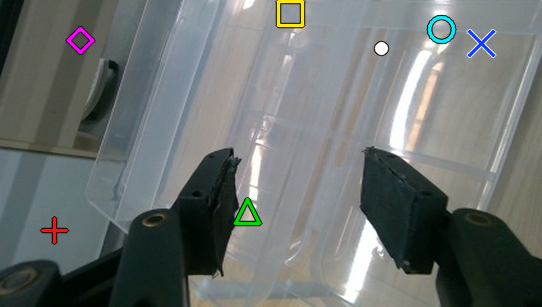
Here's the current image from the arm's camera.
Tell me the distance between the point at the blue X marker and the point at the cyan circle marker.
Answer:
I'd say 4.0 centimetres.
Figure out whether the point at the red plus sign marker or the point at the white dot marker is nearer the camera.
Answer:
That would be the point at the white dot marker.
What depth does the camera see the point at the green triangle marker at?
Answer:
That's 36.2 centimetres.
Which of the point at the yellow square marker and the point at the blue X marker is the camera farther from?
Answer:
Looks like the point at the yellow square marker.
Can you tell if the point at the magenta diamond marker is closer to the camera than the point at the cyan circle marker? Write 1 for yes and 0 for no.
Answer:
0
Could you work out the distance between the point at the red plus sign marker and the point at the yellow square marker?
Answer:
It's about 132.9 centimetres.
